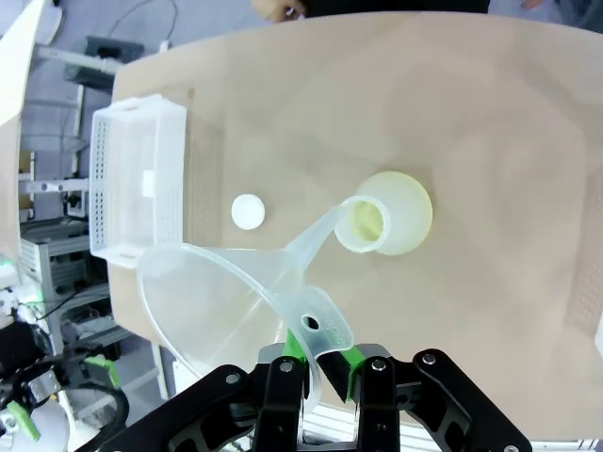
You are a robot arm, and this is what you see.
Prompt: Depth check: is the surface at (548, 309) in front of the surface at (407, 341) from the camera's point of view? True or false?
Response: true

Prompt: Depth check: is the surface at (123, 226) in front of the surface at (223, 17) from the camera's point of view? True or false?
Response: true

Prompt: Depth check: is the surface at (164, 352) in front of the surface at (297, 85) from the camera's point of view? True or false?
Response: false

